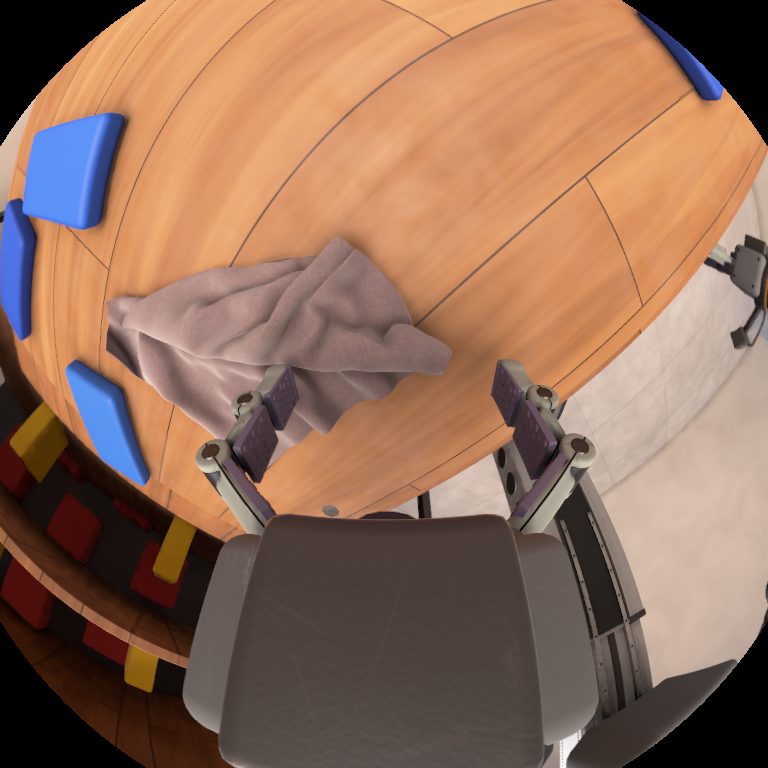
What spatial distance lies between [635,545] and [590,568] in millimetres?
1893

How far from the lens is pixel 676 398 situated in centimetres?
107.4

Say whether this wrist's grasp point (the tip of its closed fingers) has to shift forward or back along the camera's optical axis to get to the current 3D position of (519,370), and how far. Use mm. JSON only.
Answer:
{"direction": "back", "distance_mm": 20}

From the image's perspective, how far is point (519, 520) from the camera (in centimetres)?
6.5

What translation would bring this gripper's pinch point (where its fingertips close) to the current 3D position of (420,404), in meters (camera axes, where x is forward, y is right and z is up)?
(0.050, 0.020, -0.017)

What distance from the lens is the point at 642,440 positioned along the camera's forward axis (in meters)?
1.288

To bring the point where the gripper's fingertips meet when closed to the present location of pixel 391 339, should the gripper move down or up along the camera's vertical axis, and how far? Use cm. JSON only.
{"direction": "up", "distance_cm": 2.0}

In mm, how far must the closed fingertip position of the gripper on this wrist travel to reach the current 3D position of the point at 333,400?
62

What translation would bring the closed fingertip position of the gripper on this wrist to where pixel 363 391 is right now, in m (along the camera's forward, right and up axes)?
(0.037, -0.019, -0.008)

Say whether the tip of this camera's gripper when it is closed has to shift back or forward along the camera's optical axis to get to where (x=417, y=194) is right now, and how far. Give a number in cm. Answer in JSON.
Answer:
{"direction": "back", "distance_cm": 2.6}

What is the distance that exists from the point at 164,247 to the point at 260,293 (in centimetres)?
9.0

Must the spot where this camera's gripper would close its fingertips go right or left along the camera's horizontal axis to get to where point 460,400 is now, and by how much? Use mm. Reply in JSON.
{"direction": "right", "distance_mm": 49}

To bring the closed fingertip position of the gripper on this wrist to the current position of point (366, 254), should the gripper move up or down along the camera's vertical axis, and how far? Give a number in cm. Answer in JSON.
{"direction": "up", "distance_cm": 6.6}

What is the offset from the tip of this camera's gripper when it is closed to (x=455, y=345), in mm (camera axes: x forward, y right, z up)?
(23, 39, 21)

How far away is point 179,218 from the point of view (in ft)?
0.369

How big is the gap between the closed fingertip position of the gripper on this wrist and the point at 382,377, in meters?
0.026

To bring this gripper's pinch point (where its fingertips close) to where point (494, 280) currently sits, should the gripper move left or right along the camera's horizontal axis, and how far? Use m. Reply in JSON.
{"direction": "right", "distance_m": 0.058}

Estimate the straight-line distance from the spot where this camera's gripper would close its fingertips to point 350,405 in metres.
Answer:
0.059

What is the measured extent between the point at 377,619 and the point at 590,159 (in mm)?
209

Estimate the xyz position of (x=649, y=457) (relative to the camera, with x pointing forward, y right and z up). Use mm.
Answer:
(1421, 2192, -607)
